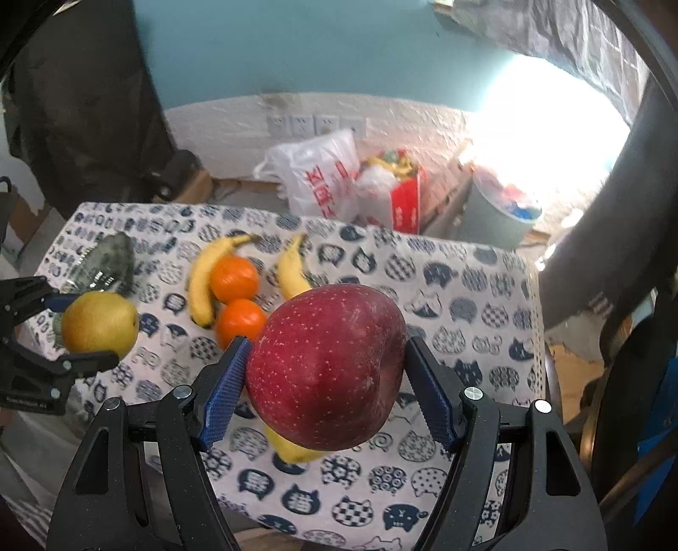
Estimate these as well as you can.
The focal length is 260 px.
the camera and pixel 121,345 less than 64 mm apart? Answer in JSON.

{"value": false}

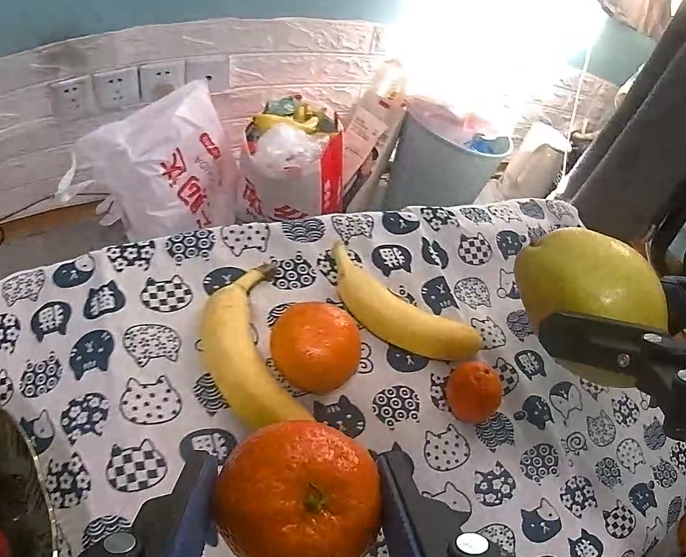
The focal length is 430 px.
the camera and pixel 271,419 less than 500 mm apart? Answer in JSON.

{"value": true}

